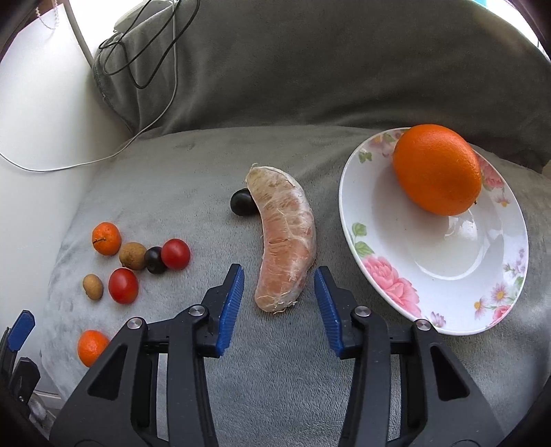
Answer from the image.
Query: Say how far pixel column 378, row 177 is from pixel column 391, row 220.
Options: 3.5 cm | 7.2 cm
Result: 3.5 cm
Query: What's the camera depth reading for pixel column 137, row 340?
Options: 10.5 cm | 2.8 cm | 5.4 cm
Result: 5.4 cm
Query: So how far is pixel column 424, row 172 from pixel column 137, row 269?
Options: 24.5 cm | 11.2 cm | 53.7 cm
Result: 24.5 cm
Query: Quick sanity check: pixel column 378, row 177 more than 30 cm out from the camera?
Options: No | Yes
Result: No
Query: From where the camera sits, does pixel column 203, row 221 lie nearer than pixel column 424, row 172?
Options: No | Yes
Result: No
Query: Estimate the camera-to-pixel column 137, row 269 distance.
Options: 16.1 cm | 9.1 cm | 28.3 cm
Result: 16.1 cm
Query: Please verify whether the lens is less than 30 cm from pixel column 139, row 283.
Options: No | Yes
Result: Yes
